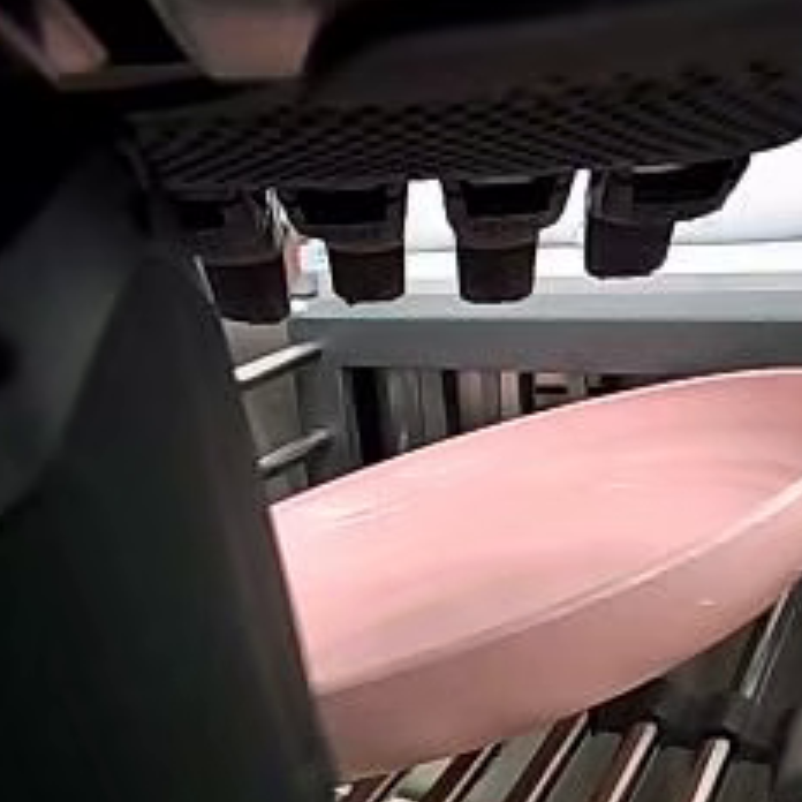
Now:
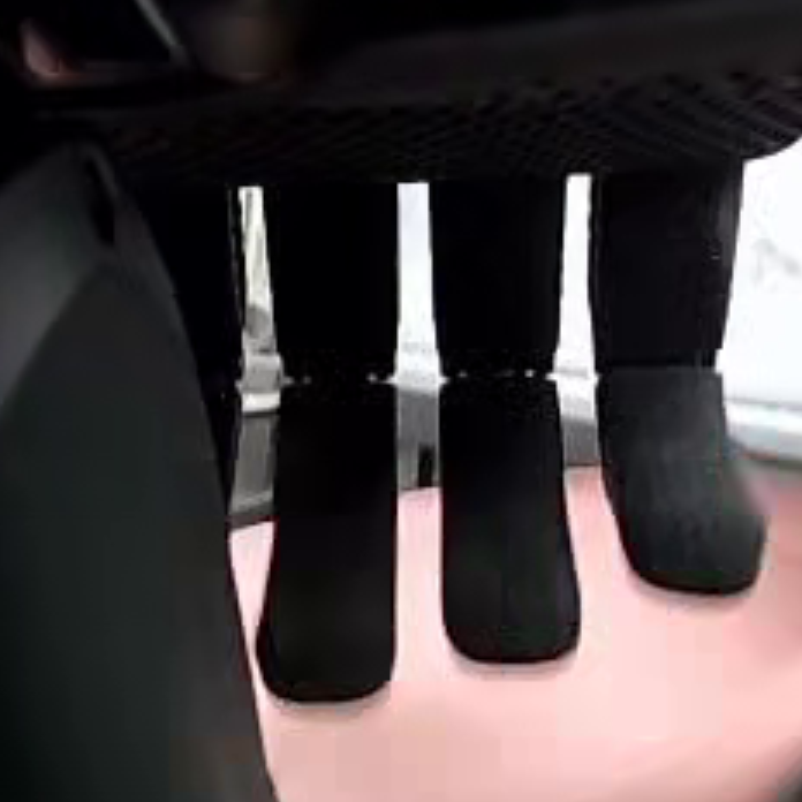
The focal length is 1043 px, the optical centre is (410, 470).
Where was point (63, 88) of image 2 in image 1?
on the gripper
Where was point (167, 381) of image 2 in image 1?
on the gripper
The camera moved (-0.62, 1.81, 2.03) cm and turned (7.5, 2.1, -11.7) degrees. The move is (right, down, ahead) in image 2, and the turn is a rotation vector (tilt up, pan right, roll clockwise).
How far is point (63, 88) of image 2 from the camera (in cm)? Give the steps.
In image 1: it moves with the camera, so can't triangulate
Estimated depth: about 6.0 cm
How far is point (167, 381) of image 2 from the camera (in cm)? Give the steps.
In image 1: it moves with the camera, so can't triangulate
Estimated depth: about 6.4 cm
